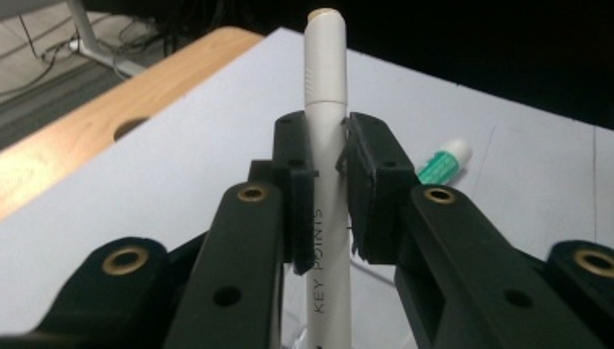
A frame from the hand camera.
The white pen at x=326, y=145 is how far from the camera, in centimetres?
approx. 10.2 cm
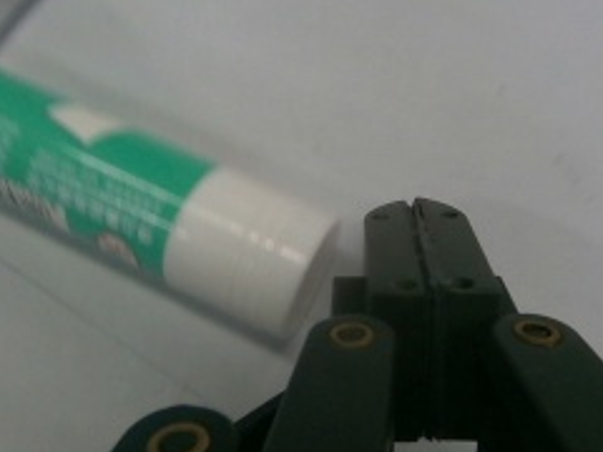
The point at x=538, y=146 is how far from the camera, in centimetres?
approx. 12.3 cm
